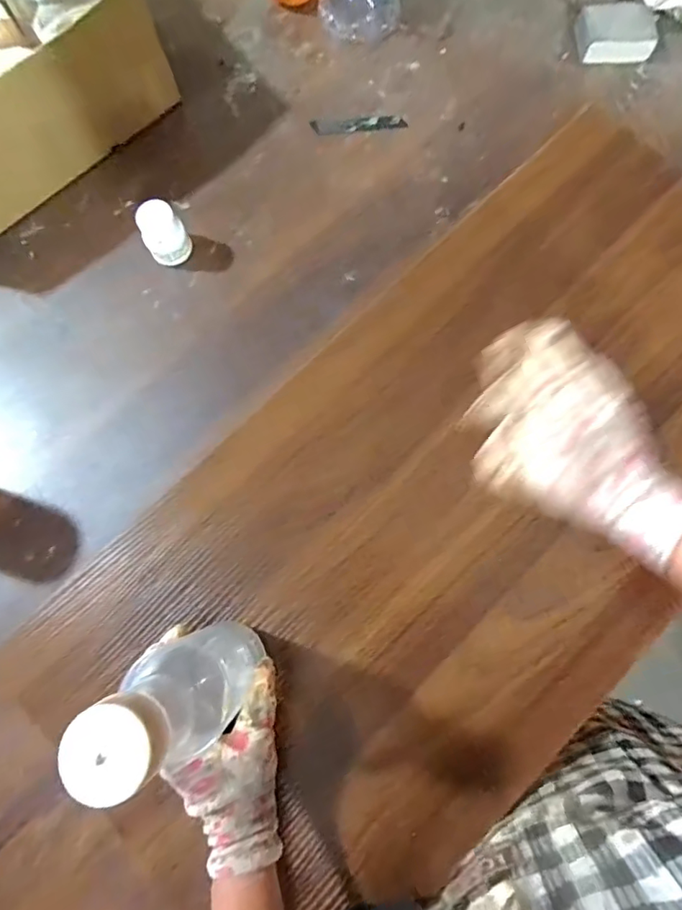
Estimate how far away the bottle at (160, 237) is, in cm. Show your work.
Edge pixels: (147, 201), (180, 265)
True span ≈ 6.9 cm
Span in the image = √((180 − 147)² + (265 − 201)²) = 72 px
Focal length ≈ 510 px
Distance = focal length × true span / span in the image = 510 × 6.9 / 72 = 48.9 cm
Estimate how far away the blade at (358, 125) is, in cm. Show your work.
Edge pixels: (311, 128), (407, 122)
True span ≈ 10.1 cm
Span in the image = √((407 − 311)² + (128 − 122)²) = 96 px
Distance = focal length × true span / span in the image = 510 × 10.1 / 96 = 53.7 cm
